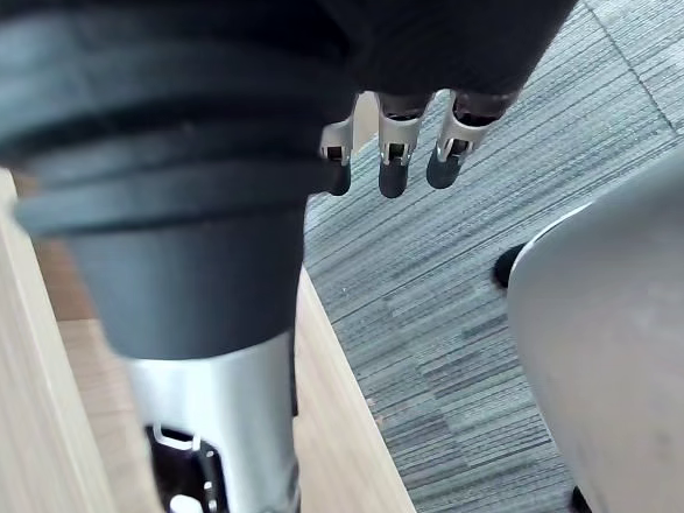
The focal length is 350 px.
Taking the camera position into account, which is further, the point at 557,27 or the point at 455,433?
the point at 455,433

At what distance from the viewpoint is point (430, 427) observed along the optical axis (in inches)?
22.32

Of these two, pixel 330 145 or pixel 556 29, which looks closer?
pixel 556 29

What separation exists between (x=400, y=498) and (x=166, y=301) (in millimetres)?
642

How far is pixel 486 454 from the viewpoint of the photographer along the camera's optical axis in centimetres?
53.1

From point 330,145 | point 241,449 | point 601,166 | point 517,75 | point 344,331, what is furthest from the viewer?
point 344,331

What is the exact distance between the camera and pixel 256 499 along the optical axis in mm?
64

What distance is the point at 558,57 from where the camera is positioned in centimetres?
54.3

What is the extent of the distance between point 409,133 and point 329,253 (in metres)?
0.520

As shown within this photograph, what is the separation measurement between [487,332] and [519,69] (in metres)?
0.523

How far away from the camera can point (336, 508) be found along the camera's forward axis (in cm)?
55.7

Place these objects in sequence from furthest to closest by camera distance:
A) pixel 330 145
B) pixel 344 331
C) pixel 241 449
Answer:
pixel 344 331 > pixel 330 145 > pixel 241 449

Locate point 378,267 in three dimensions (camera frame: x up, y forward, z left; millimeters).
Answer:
(-21, 626, -64)

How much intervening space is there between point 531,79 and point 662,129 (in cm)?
19.1

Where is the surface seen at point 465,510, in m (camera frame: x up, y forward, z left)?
(-0.404, 0.534, -0.197)

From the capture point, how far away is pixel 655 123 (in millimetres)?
490

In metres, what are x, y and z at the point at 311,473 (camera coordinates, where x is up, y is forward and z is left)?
(-0.375, 0.581, 0.053)

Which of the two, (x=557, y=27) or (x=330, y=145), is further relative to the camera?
(x=330, y=145)

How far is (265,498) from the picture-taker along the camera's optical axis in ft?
0.216

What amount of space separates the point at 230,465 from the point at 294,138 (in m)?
0.056

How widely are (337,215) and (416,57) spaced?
0.598 m

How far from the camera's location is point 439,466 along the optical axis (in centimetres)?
55.5

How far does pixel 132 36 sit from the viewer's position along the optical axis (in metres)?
0.042
